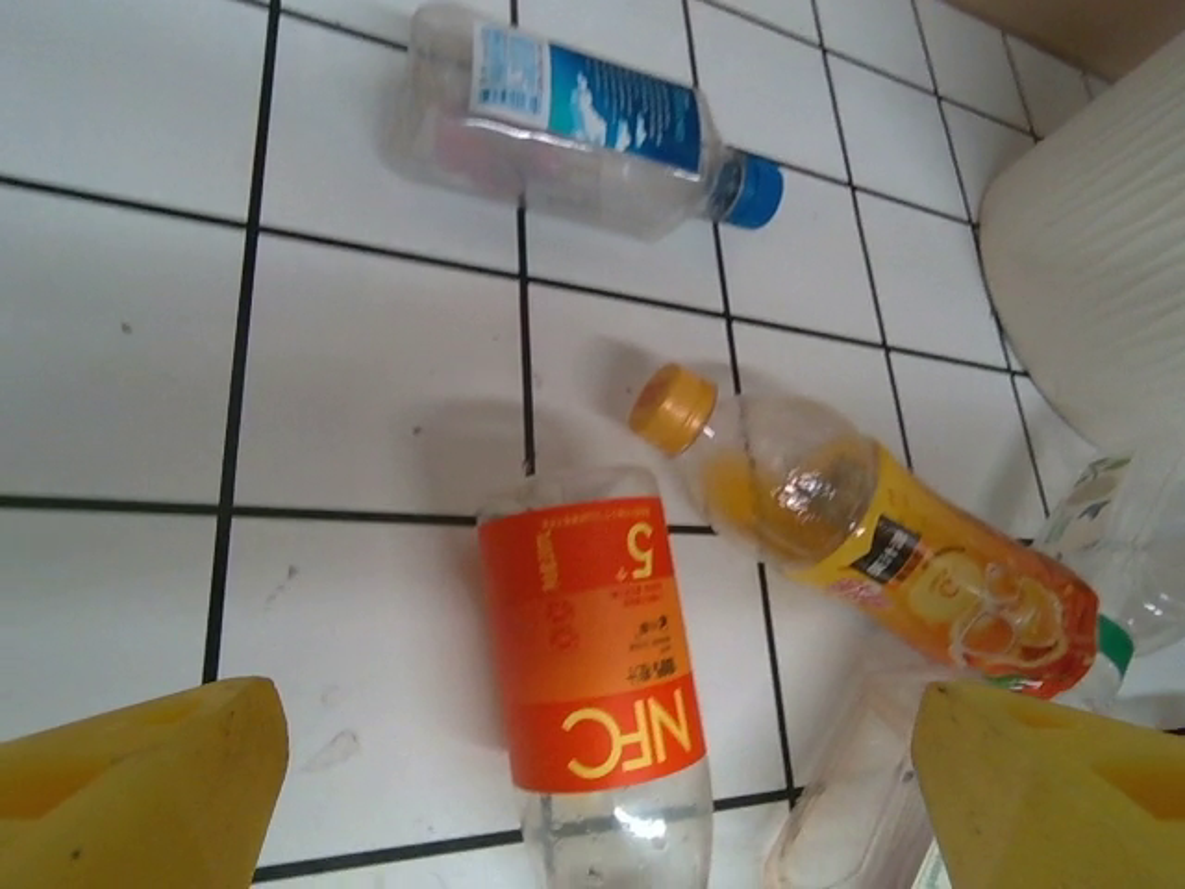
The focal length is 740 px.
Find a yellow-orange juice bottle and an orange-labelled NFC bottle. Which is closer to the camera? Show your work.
Yellow-orange juice bottle: at (871, 545), depth ≈ 25.4 cm
Orange-labelled NFC bottle: at (595, 675), depth ≈ 19.4 cm
Depths: 19.4 < 25.4
Answer: orange-labelled NFC bottle
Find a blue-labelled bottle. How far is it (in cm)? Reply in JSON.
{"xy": [573, 121], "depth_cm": 26.0}
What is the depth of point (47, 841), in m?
0.057
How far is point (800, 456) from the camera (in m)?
0.259
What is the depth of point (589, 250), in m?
0.312
